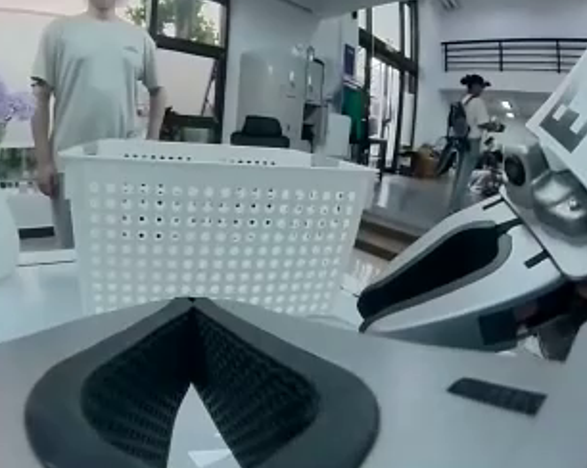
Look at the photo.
Input: What distance separates point [369, 37] from the camera? Answer in a sentence.
Output: Point [369, 37] sits about 4672 millimetres away.
Input: which one is more distant point [114, 225] or point [265, 263]
Tell me briefly.
Output: Looks like point [265, 263].
Input: Depth to point [398, 41], please. Tell me briefly.
Output: About 5455 millimetres.
Input: From this vantage point, how far off is point [183, 211]? Tell me briefly.
Output: Depth: 262 millimetres.
Input: Am I right that point [135, 52] is closer to the camera than point [286, 87], or not? (Y/N)
Output: Y
Input: What's the spatial distance between point [135, 52] and point [183, 211]? Answer in a sentence.
Output: I get 1031 millimetres.
